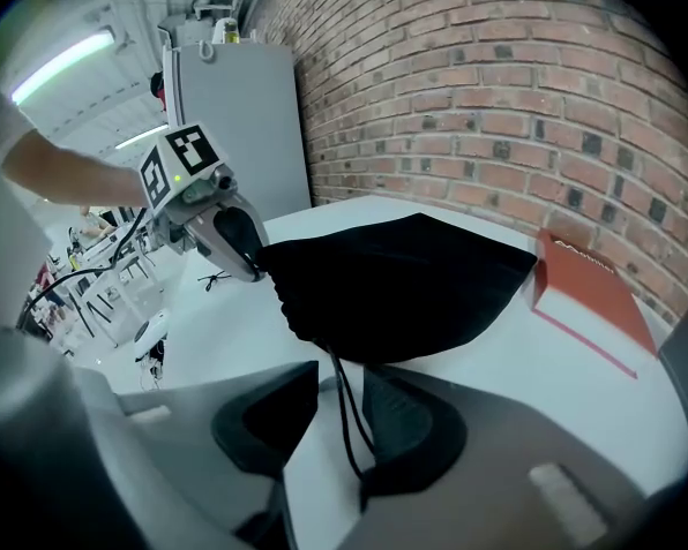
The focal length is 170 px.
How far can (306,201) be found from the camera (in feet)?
2.799

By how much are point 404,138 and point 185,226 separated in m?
0.561

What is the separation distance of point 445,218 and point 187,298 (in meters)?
0.507

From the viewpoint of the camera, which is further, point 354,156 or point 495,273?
point 354,156

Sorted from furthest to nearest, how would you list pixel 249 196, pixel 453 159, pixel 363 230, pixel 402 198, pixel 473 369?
pixel 249 196 > pixel 402 198 > pixel 453 159 > pixel 363 230 > pixel 473 369

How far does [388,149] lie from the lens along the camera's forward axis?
0.478 m

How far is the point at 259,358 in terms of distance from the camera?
0.120 meters

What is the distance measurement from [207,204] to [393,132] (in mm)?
541

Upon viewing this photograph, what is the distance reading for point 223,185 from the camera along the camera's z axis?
0.563 ft

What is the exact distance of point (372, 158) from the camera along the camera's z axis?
0.544m

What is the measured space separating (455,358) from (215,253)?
0.248 metres

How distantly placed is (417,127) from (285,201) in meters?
0.631

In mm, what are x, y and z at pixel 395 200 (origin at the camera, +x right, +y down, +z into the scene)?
(166, -243, 530)

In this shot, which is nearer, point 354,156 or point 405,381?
point 405,381

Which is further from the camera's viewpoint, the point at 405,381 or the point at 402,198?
the point at 402,198

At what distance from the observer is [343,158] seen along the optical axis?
0.648 m

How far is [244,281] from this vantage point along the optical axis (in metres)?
0.202

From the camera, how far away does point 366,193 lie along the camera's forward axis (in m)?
0.640

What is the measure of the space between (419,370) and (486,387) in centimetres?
4.9

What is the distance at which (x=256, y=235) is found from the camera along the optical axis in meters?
0.221

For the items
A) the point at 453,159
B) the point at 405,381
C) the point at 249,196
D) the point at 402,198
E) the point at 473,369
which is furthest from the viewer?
the point at 249,196

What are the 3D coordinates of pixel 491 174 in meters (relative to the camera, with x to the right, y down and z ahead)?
(0.334, -0.230, 0.296)

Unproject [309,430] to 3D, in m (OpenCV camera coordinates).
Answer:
(-0.019, 0.089, 0.078)
